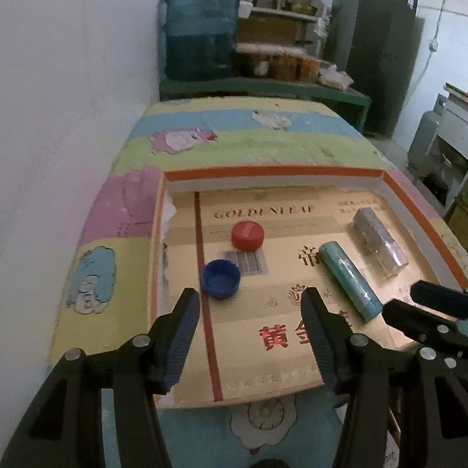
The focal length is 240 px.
Could a parallel gripper set to 5.7 centimetres close around the blue bottle cap located at (x=220, y=277)?
1: Yes 2: No
1

What's the actual width across the red cap located at (x=247, y=234)?
1: 1.6 centimetres 2: 2.9 centimetres 3: 5.2 centimetres 4: 9.4 centimetres
2

Can you estimate how far the blue bottle cap located at (x=220, y=277) is from the red cap located at (x=247, y=234)?
1: 9.0 centimetres 2: 4.6 centimetres 3: 2.4 centimetres
2

